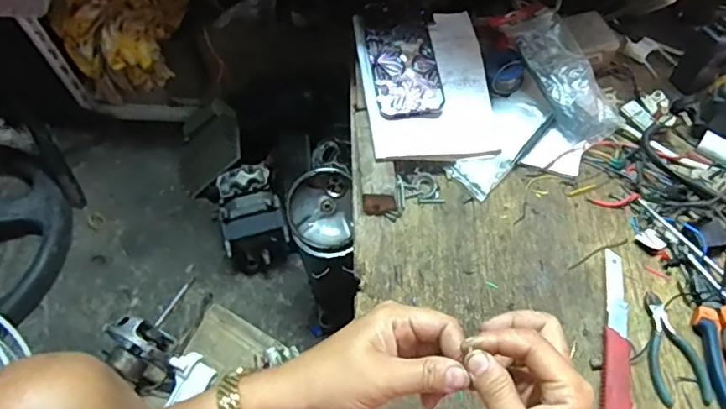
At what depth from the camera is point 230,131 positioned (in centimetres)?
99.3

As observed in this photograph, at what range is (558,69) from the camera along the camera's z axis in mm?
667

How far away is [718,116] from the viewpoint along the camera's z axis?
2.042 ft

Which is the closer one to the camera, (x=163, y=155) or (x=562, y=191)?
(x=562, y=191)

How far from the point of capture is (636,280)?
565mm

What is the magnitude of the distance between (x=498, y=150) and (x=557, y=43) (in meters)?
0.170

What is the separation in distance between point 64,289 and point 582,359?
0.832 meters

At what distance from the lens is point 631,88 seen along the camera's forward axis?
71.4 cm

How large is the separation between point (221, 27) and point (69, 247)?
1.482 ft

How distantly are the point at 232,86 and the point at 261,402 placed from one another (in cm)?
75.5

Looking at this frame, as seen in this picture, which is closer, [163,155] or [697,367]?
[697,367]

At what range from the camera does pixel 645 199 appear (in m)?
0.611

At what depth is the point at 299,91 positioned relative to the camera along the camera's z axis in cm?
95.5

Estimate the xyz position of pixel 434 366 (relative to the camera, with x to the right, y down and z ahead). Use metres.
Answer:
(0.045, 0.099, 0.329)

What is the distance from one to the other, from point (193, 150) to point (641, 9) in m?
0.825

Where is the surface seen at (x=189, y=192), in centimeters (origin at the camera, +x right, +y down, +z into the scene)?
(-31.2, -2.2, 103.3)

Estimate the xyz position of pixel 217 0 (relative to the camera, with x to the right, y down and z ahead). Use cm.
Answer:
(-24.0, -34.3, 94.1)

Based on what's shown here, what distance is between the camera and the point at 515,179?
64.2 cm

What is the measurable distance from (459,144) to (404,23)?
17.2 cm

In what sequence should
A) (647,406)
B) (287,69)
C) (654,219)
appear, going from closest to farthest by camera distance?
(647,406)
(654,219)
(287,69)

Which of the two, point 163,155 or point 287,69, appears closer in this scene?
point 287,69

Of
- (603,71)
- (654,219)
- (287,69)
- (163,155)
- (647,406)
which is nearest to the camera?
(647,406)

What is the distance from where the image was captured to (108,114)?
1.096 meters
